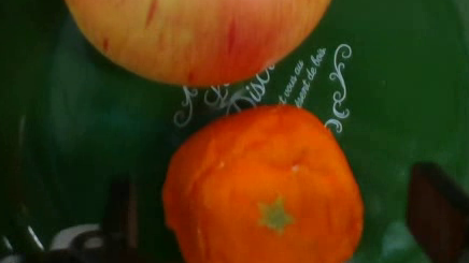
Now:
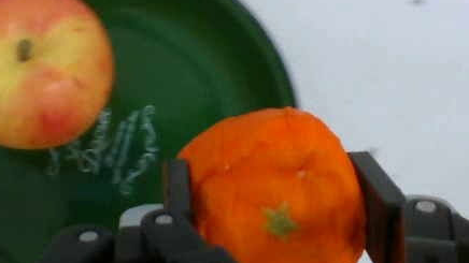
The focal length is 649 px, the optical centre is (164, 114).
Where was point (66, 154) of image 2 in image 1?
[209, 98]
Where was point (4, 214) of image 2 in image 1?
[100, 173]
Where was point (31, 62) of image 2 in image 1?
out of view
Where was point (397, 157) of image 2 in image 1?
out of view
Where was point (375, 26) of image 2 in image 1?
out of view
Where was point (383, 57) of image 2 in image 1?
out of view
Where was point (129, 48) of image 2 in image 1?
out of view
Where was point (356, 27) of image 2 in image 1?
out of view
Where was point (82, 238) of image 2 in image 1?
on the gripper
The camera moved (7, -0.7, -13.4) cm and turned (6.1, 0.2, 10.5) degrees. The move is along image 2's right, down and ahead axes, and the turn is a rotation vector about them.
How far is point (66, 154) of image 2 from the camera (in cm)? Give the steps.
Match in image 1: (209, 98)
Lens distortion: small
Corrected for the turn = (209, 98) rotated by (-6.1, -0.2, -10.5) degrees = (209, 159)
Disparity in x = 209 − 66 = 143 px
Pixels from centre = 209 − 164 = 45 px
Depth = (focal length × move right − pixels from centre × move ahead) ÷ disparity = (649 × 7 − 45 × (-13.4)) ÷ 143 = (4543 − (-603)) ÷ 143 = 5146 ÷ 143 = 36.0 cm
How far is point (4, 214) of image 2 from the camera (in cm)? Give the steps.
Match in image 1: (100, 173)
Lens distortion: small
Corrected for the turn = (100, 173) rotated by (-6.1, -0.2, -10.5) degrees = (115, 254)
Disparity in x = 115 − 4 = 111 px
Pixels from centre = 115 − 164 = -49 px
Depth = (focal length × move right − pixels from centre × move ahead) ÷ disparity = (649 × 7 − (-49) × (-13.4)) ÷ 111 = (4543 − 656.6) ÷ 111 = 3886.4 ÷ 111 = 35.0 cm
